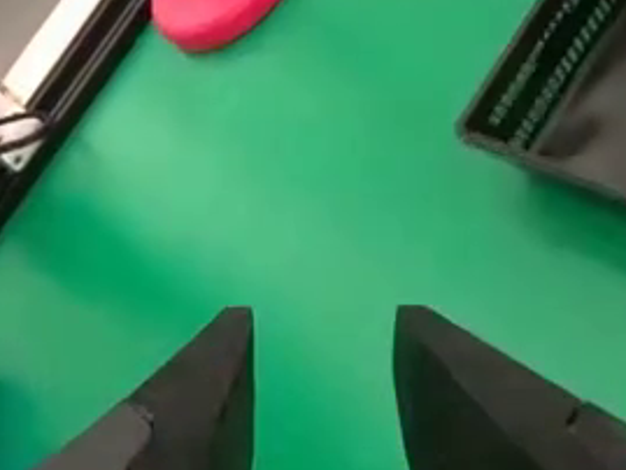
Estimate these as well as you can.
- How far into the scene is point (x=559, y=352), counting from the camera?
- Approximately 0.384 m
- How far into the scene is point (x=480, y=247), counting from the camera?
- Approximately 0.430 m
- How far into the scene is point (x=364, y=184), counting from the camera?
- Approximately 0.490 m
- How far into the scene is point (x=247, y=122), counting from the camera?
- Approximately 0.573 m
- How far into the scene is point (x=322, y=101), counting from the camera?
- Approximately 0.540 m
